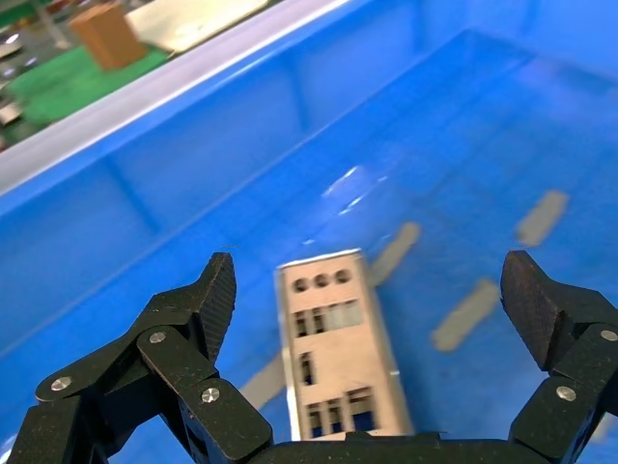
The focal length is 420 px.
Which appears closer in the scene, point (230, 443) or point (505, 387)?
point (230, 443)

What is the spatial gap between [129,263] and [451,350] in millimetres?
182

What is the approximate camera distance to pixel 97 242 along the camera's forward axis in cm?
22.5

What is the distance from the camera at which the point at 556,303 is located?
0.383 feet

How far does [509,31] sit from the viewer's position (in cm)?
33.3

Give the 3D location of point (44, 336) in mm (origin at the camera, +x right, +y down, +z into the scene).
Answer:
(-138, 55, 227)

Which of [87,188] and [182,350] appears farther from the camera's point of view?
[87,188]

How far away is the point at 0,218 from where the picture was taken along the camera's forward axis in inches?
7.36

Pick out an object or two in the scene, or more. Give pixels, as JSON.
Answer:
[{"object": "top plate", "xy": [337, 349]}]

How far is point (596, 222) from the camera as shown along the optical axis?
228 mm

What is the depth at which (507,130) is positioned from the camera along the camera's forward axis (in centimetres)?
28.2

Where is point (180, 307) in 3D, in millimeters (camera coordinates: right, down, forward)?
(-37, 22, 124)

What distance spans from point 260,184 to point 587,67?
0.258 meters

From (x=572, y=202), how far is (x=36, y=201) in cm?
28.0

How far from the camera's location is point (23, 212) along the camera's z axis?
192 millimetres

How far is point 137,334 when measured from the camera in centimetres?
11.3

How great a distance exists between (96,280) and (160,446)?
97mm

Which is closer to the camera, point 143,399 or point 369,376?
point 143,399
